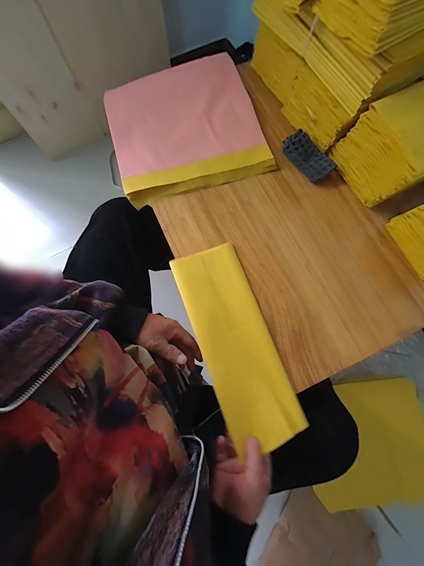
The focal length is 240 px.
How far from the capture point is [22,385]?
16.2cm

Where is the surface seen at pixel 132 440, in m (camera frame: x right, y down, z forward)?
(-0.075, 0.147, 0.222)

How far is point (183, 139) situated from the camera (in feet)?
1.596

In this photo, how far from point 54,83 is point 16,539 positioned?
3.674ft

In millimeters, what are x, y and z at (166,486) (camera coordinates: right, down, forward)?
(-41, 182, 212)

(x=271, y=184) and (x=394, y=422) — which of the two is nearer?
(x=271, y=184)

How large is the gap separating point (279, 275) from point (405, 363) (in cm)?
76.3

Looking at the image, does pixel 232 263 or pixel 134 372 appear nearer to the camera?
pixel 134 372

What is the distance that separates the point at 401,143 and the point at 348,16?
186mm

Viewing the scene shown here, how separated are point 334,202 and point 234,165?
21.0 centimetres

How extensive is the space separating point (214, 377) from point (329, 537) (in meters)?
0.809

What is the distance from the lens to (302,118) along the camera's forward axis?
487 millimetres

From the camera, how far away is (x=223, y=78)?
0.519m

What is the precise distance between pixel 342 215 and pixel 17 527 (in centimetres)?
55.3

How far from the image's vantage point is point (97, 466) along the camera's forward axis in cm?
18.6

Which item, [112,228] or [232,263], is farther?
[112,228]

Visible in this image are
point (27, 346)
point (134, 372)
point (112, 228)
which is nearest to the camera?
point (27, 346)

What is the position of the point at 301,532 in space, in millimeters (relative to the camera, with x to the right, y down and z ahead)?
(281, 788, 750)

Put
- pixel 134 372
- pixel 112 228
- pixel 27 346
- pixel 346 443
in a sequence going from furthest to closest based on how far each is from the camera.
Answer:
1. pixel 112 228
2. pixel 346 443
3. pixel 134 372
4. pixel 27 346

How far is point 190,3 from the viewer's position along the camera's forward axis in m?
0.878

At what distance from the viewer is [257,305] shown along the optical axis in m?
0.413

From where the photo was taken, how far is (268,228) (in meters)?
0.450

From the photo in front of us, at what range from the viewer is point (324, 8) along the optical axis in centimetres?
34.9
